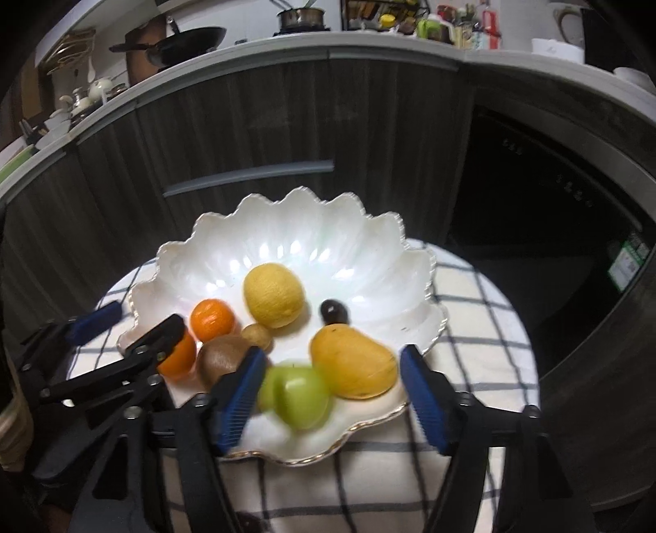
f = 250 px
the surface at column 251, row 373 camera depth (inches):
3.7
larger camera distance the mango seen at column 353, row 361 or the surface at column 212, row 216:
surface at column 212, row 216
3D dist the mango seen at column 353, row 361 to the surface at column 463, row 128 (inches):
29.9
